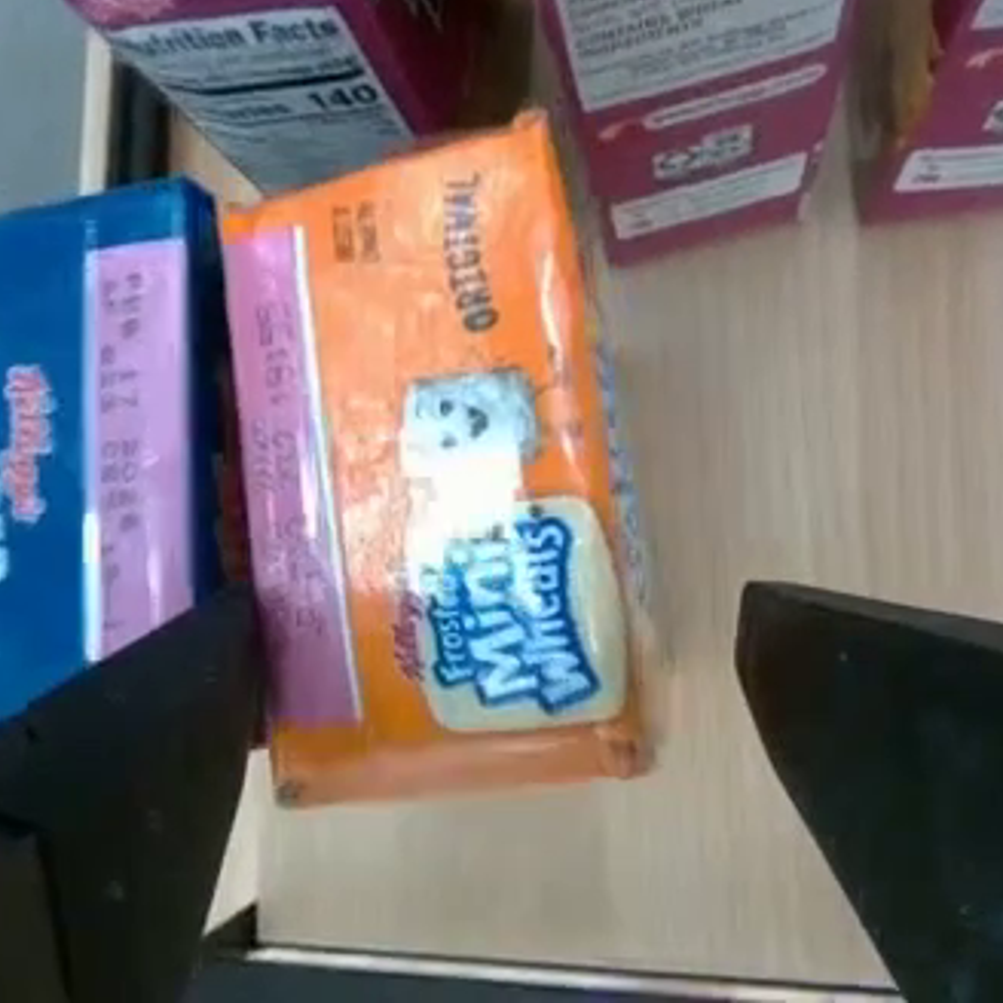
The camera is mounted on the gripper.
1. longest dimension the orange box
66 mm.
2. Am I right that the orange box is wider than 20 mm? Yes or no?
Yes.
